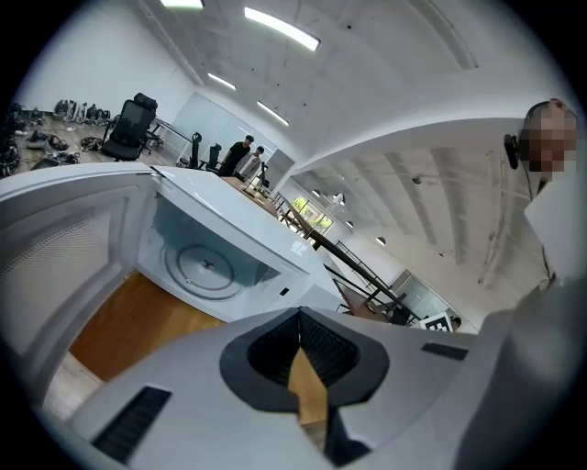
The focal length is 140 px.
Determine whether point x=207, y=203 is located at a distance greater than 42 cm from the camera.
no
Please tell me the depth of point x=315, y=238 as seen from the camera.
Point x=315, y=238 sits about 129.6 cm away.
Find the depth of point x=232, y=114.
Around 371.5 cm.
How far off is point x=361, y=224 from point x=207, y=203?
Somewhere around 663.7 cm.
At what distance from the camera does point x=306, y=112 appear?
333.6 cm, roughly.
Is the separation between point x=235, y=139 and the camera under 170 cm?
no
